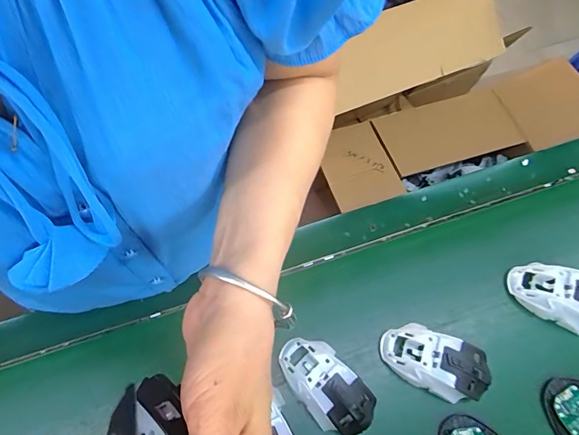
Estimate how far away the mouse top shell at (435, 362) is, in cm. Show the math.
Edge pixels: (381, 335), (489, 385)
Physical size ≈ 13.5 cm
Apparent size = sqrt((489 - 381)^2 + (385 - 335)^2) = 119 px
Focal length ≈ 390 px
Distance from the camera = focal length * physical size / apparent size = 390 * 13.5 / 119 = 44.2 cm
